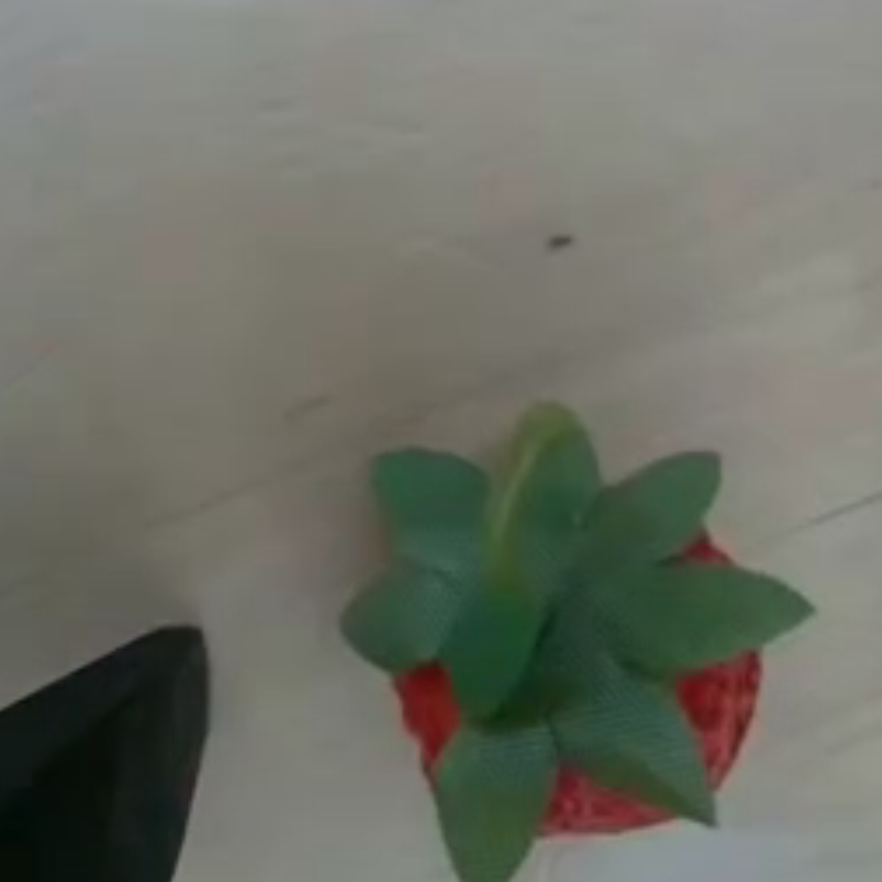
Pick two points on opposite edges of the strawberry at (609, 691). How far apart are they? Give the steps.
True span ~ 3.4 cm
Opposite edges: (500, 459), (669, 817)
Span in the image = sqrt((669 - 500)**2 + (817 - 459)**2) = 396 px
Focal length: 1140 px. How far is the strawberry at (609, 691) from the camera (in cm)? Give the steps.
Distance from the camera = focal length * true span / span in the image = 1140 * 3.4 / 396 = 9.8 cm
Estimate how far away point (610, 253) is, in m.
0.108
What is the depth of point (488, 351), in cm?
10.7
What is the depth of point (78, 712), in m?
0.084
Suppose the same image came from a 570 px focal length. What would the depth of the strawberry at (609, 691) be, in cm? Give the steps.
Distance from the camera = focal length * true span / span in the image = 570 * 3.4 / 396 = 4.9 cm
